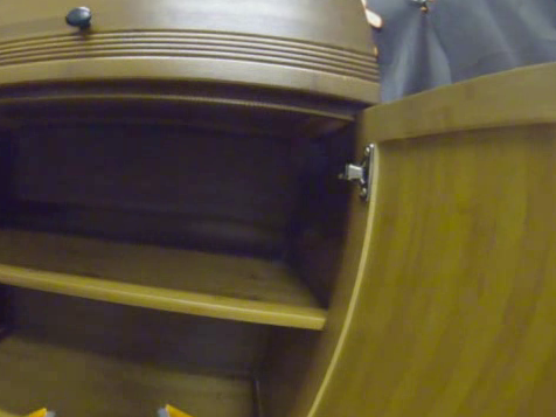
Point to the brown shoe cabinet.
[133, 30]
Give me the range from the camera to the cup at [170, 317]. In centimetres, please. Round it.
Not in the image
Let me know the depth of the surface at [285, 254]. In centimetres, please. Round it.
63
